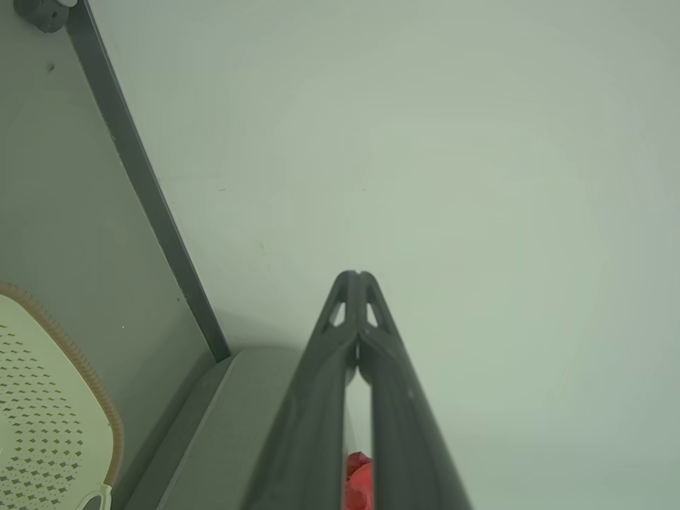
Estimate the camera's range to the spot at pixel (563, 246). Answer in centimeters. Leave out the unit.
51.5
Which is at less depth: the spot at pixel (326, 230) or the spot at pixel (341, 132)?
spot at pixel (341, 132)
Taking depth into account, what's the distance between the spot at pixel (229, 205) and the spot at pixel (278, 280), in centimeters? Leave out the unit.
17.1
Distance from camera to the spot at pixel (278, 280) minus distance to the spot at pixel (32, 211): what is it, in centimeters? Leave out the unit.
21.2
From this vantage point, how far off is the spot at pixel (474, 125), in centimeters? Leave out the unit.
48.7
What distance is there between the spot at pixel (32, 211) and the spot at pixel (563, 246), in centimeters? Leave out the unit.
77.8
